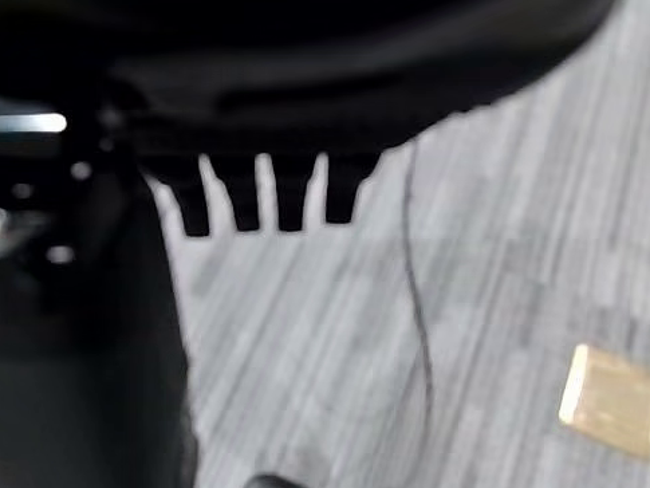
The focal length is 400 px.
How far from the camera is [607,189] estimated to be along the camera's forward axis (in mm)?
836

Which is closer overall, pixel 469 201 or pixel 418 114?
pixel 418 114

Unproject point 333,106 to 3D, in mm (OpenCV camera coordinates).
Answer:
(1, -22, 64)

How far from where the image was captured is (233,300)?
71.2 cm

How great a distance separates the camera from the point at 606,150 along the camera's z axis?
0.865 m

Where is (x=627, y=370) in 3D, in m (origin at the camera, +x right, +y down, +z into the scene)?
(0.492, 0.206, 0.719)

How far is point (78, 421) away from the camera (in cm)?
7.8

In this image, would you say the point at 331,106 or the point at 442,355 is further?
the point at 442,355

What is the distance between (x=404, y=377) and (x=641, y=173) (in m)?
0.627

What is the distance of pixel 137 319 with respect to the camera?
0.275 ft

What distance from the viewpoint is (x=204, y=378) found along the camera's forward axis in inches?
26.19

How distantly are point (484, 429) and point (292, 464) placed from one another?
304 mm

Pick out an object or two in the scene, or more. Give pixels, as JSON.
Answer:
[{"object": "small tan square", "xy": [614, 398]}]

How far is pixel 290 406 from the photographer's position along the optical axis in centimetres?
66.1

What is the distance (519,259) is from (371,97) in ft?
2.591

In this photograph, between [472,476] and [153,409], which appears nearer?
[153,409]

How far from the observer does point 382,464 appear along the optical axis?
2.111 feet

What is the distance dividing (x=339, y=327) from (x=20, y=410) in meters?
0.651
